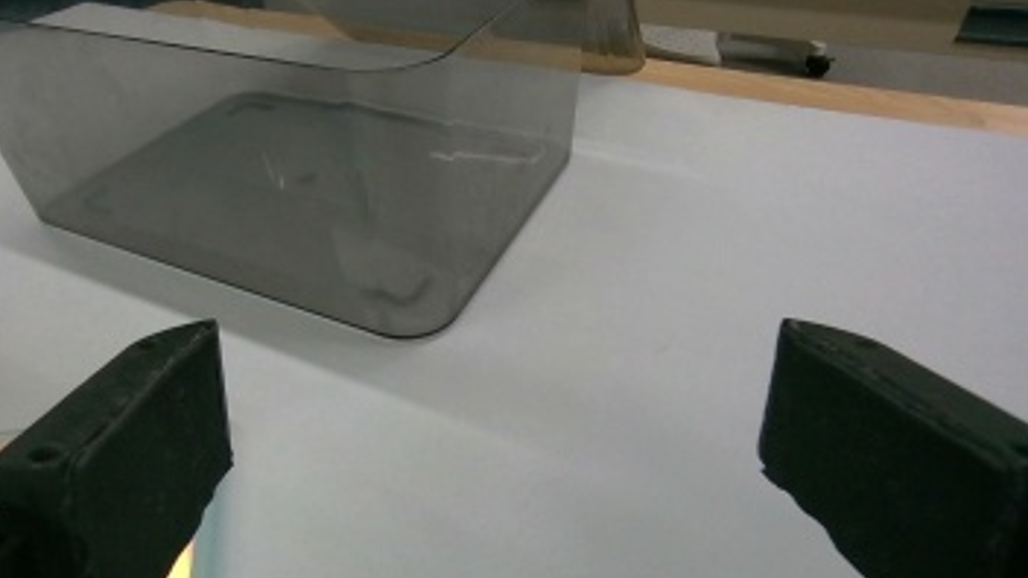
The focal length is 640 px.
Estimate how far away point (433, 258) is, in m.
0.208
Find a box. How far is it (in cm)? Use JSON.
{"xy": [284, 121], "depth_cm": 18.2}
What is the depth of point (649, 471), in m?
0.181
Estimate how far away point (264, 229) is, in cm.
22.1
